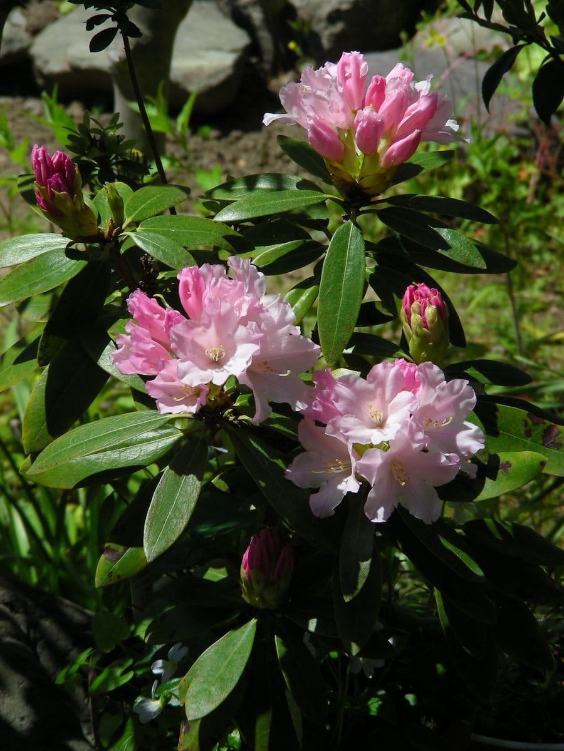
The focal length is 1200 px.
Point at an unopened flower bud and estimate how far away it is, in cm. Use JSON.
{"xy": [62, 194], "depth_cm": 64.5}
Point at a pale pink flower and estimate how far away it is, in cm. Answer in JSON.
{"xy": [406, 475], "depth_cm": 60.4}
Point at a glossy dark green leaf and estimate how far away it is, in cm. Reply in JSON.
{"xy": [104, 448], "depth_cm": 65.2}
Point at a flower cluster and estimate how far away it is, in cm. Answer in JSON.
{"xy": [217, 342], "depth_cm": 59.7}
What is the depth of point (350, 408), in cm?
60.3
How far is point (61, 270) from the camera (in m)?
0.675
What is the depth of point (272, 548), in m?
0.679
